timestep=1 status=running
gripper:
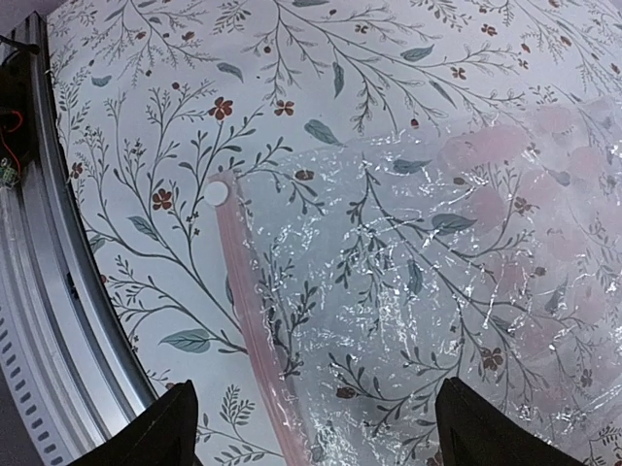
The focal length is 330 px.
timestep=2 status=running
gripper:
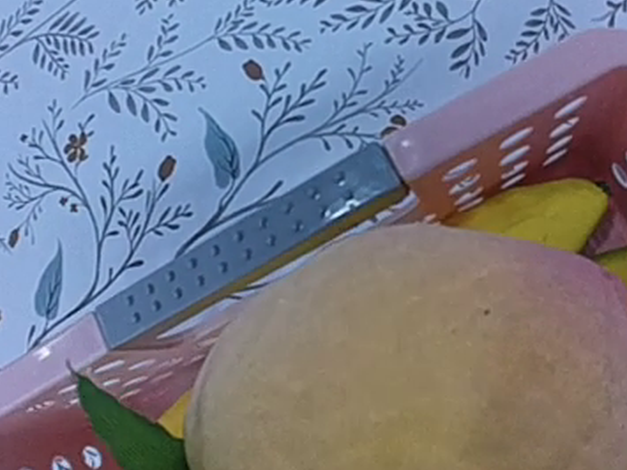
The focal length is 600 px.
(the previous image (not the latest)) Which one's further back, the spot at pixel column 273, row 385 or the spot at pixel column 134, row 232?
The spot at pixel column 134, row 232

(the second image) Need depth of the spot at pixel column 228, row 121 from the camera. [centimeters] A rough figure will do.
22 centimeters

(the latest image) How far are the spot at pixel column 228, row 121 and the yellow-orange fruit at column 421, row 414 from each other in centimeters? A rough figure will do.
17 centimeters

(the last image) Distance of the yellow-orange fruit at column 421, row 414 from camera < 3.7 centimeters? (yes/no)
No

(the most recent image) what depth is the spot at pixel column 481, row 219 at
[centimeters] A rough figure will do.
16 centimeters

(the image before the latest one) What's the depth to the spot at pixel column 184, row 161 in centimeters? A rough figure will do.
21 centimeters

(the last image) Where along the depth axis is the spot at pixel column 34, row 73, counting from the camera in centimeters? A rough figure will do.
25 centimeters

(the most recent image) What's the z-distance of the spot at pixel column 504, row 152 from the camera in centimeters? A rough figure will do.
14 centimeters

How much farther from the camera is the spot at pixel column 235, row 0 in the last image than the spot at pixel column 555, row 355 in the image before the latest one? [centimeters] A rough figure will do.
6 centimeters

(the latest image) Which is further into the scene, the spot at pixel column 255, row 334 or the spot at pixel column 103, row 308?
The spot at pixel column 103, row 308

